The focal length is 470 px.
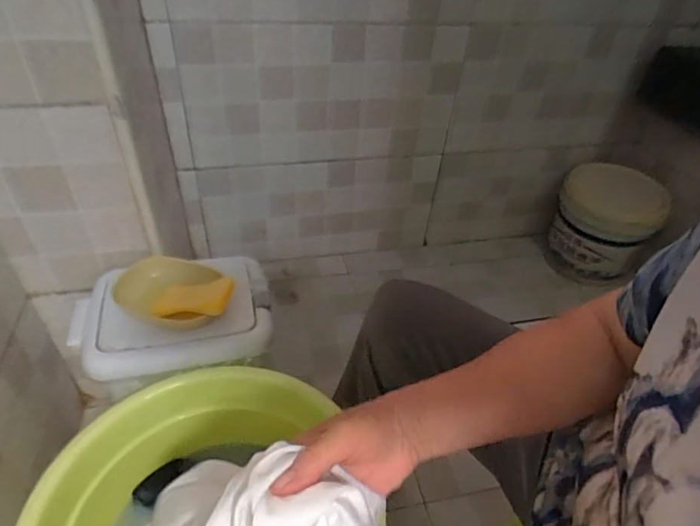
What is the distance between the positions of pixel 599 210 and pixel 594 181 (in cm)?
10.2

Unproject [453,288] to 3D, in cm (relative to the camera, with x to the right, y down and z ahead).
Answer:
(27.9, 6.9, 125.4)

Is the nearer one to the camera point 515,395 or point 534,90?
point 515,395

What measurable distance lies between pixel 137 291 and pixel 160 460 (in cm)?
23.5

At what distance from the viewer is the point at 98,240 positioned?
2.266ft

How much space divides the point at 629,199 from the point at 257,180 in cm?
88.0

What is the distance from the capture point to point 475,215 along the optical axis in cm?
131.6

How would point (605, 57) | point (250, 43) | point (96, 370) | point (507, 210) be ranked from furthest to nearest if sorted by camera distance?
point (507, 210) → point (605, 57) → point (250, 43) → point (96, 370)

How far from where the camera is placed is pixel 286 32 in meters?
0.89

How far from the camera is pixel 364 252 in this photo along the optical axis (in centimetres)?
131.2

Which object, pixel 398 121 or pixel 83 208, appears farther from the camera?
pixel 398 121

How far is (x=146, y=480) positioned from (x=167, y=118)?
687 mm

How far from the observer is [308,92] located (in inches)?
39.58

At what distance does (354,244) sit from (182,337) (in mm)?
721

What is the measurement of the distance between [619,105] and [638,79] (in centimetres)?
6.8

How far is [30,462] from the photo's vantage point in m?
0.67

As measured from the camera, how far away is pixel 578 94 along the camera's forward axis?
3.603 ft

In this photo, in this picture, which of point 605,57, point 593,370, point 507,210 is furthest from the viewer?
point 507,210

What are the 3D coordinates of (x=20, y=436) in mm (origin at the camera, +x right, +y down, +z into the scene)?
(-458, 242, 650)

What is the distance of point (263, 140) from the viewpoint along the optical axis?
40.81 inches

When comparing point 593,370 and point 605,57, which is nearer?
point 593,370

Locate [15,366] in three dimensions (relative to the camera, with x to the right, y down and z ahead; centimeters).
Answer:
(-47.2, 14.7, 65.9)

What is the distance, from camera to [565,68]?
1.04 m
